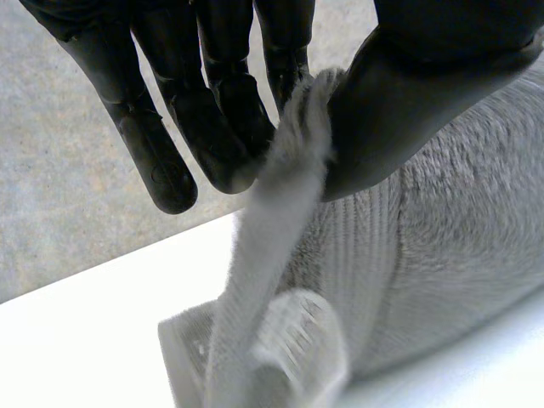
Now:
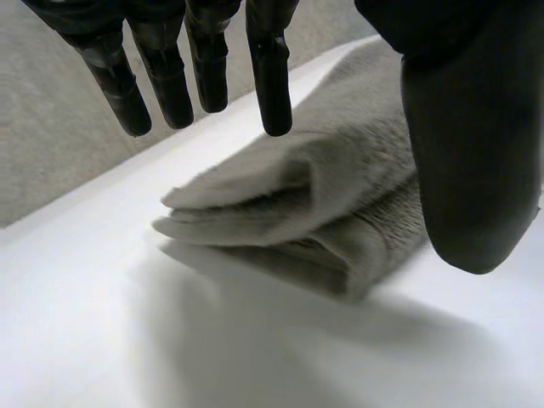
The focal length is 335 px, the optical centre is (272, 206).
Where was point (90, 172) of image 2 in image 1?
[227, 208]
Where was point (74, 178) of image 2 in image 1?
[214, 211]
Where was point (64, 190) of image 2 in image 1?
[204, 219]
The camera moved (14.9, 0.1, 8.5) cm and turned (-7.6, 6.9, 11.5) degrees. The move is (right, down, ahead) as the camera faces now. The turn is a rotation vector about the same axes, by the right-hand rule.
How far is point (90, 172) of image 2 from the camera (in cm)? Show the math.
In image 1: (227, 208)
Lens distortion: small
Corrected for the turn = (227, 208) rotated by (7.6, -6.9, -11.5) degrees = (182, 176)
Disparity in x = 182 - 90 = 92 px
Pixels from centre = 182 - 272 = -90 px
Depth = (focal length × move right - pixels from centre × move ahead) / disparity = (335 × 14.9 - (-90) × 8.5) / 92 = (4991.5 - (-765)) / 92 = 5756.5 / 92 = 62.6 cm
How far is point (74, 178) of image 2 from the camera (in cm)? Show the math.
In image 1: (214, 211)
Lens distortion: small
Corrected for the turn = (214, 211) rotated by (7.6, -6.9, -11.5) degrees = (169, 182)
Disparity in x = 169 - 74 = 95 px
Pixels from centre = 169 - 272 = -103 px
Depth = (focal length × move right - pixels from centre × move ahead) / disparity = (335 × 14.9 - (-103) × 8.5) / 95 = (4991.5 - (-875.5)) / 95 = 5867 / 95 = 61.8 cm
